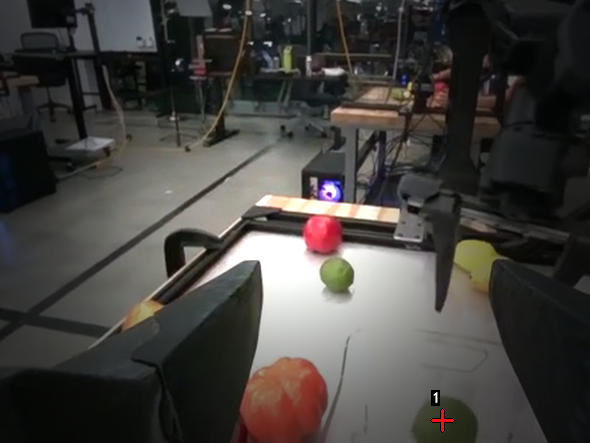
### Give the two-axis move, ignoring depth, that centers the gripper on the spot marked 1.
8.0 centimetres to the right and 24.4 centimetres down.

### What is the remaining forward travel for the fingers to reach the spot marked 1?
18.9 centimetres.

